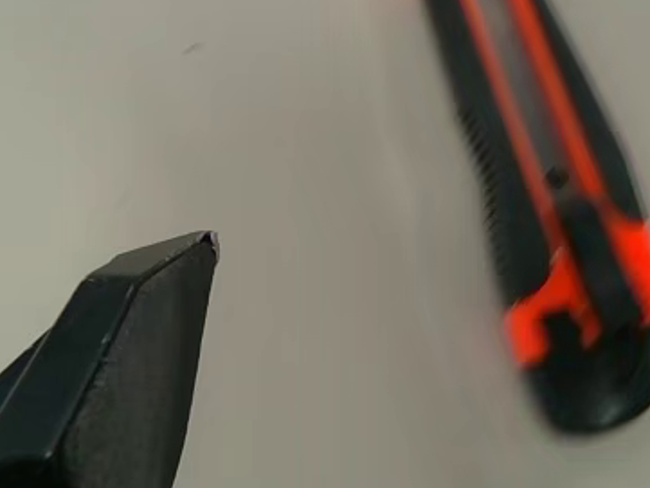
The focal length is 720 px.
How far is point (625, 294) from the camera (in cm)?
15.9
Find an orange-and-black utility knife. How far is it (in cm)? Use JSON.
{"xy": [573, 245], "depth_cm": 16.3}
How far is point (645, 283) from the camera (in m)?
0.162
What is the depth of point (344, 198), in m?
0.176
